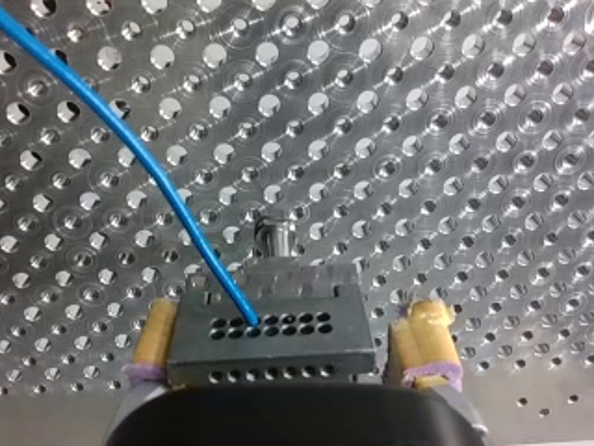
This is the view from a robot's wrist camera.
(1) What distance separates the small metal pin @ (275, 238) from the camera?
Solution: 24.6 centimeters
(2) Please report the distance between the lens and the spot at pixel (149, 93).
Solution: 22.2 centimeters
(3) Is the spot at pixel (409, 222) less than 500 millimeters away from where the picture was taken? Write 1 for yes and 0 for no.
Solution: 1
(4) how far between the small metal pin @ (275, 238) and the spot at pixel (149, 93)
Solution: 8.0 centimeters
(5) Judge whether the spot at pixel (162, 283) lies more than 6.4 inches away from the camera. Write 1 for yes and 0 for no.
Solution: 1
